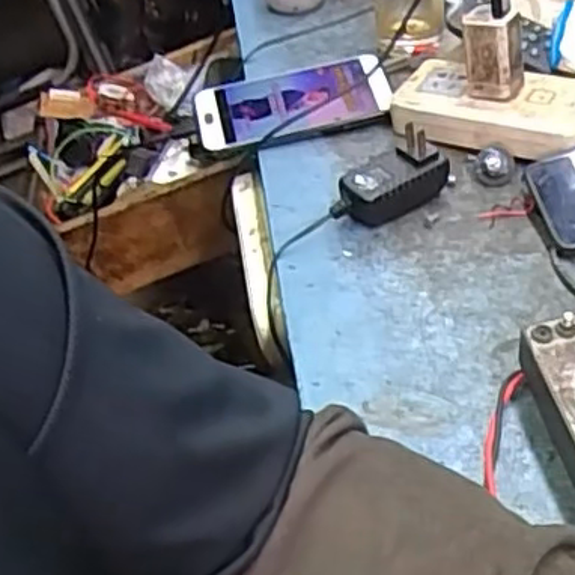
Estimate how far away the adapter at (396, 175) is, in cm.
57.7
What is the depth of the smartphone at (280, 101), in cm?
67.5
